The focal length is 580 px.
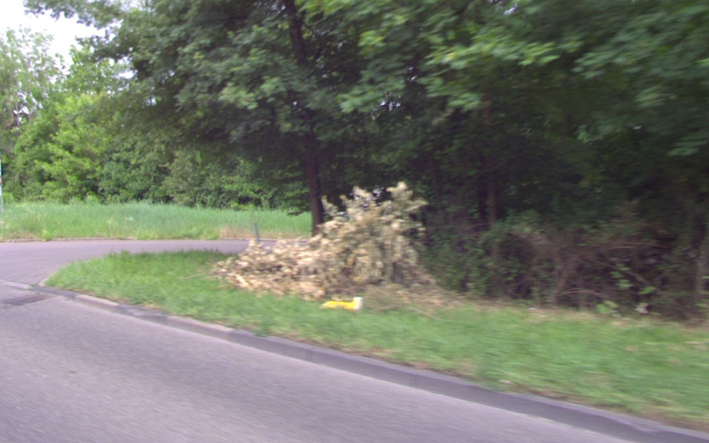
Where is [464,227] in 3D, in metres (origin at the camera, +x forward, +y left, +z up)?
(9.50, -1.67, -0.08)

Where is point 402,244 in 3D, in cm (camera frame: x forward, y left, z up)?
(727, -55, -27)

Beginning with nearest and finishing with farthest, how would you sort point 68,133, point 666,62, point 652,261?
point 666,62 → point 652,261 → point 68,133

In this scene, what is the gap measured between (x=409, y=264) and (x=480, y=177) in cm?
256

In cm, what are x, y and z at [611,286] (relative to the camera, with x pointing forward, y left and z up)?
(938, -375, -91)

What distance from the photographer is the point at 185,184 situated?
32.7m

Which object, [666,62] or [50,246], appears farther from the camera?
[50,246]

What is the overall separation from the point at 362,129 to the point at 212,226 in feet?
35.1

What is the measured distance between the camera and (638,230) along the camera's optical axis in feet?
26.4

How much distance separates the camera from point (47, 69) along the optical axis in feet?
177

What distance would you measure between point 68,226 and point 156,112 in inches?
418

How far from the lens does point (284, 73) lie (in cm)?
798

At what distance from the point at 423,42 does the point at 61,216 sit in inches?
716

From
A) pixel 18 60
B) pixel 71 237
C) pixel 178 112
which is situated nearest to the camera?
pixel 178 112

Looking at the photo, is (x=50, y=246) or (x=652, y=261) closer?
(x=652, y=261)

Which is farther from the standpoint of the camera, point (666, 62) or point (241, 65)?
point (241, 65)

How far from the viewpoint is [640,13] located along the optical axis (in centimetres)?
652

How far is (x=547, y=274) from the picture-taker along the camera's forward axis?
8.58 m

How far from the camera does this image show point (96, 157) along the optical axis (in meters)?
38.6

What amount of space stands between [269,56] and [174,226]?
1417 cm

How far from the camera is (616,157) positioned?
33.8 feet

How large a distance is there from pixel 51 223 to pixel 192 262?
11501mm

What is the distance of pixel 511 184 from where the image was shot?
387 inches
